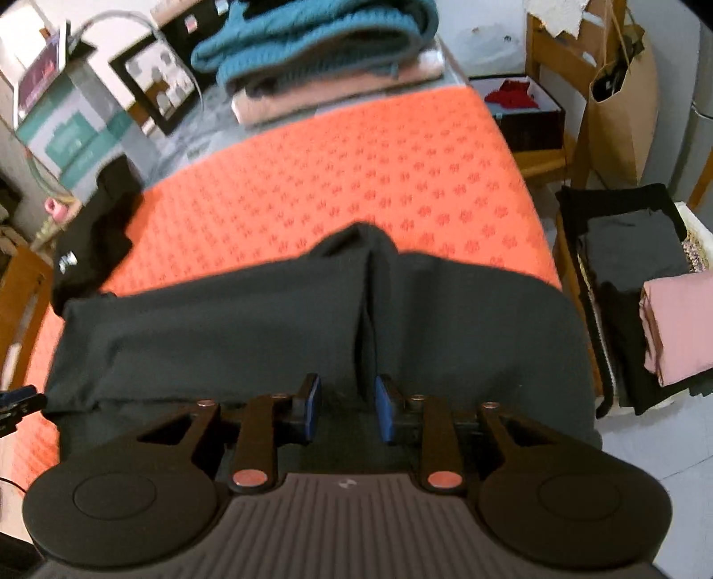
pixel of the orange table cover: (357, 169)
farther one between point (139, 59) and point (254, 83): point (139, 59)
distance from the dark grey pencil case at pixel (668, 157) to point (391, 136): not in the image
